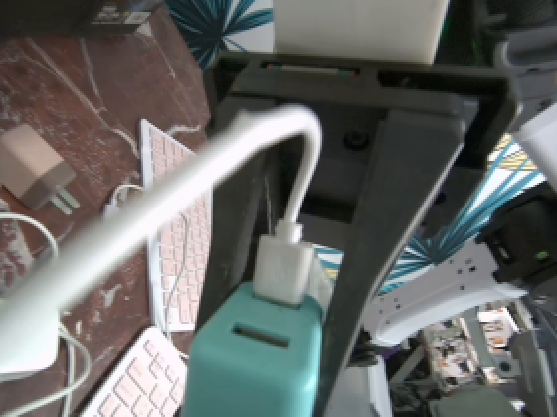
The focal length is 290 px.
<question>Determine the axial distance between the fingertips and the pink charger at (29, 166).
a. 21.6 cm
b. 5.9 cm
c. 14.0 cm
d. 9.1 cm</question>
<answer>c</answer>
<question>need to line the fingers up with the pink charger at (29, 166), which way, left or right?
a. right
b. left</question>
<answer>b</answer>
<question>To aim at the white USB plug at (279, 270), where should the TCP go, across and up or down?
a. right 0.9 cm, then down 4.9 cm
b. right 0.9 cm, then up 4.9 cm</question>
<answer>b</answer>
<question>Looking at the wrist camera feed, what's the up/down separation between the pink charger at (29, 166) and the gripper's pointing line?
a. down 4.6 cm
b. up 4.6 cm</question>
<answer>b</answer>
